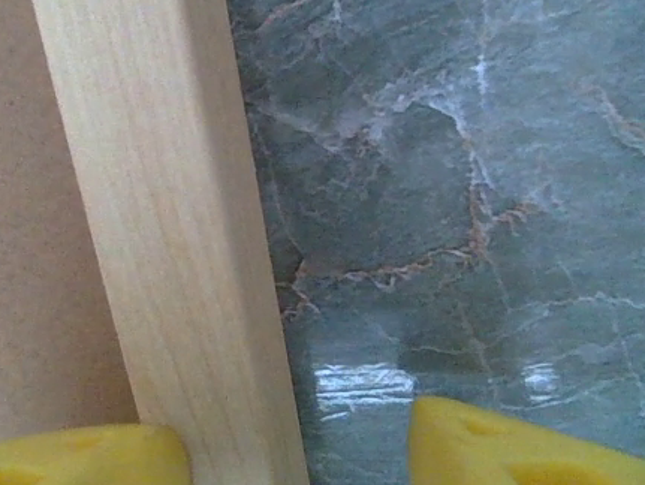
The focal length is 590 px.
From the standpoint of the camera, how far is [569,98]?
3.54 inches

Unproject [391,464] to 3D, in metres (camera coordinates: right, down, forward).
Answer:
(0.013, 0.042, 0.116)

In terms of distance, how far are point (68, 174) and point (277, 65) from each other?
0.137 feet

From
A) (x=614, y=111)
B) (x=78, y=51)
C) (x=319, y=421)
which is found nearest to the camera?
(x=78, y=51)

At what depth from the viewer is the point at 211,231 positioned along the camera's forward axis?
0.07m

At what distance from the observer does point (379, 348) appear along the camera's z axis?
0.351ft

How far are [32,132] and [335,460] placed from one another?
0.08 m

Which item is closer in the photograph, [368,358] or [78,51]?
[78,51]

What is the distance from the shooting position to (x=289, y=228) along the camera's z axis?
100 millimetres

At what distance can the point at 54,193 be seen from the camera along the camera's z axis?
10.0 cm

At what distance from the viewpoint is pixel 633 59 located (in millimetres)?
87

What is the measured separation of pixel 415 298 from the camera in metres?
0.10

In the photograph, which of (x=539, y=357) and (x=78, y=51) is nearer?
(x=78, y=51)

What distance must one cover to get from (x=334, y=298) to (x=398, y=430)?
0.03 metres

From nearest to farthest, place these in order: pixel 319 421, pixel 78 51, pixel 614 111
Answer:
pixel 78 51 < pixel 614 111 < pixel 319 421

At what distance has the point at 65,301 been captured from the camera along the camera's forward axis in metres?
0.11

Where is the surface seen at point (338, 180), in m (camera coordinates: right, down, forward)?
(0.003, -0.010, 0.096)

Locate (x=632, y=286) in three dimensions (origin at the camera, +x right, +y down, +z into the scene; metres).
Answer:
(0.050, 0.007, 0.100)

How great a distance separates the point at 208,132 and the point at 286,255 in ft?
0.11

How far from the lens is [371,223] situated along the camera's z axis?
0.10 meters

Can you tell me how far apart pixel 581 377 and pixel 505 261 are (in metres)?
0.03

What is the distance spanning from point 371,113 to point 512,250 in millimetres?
32
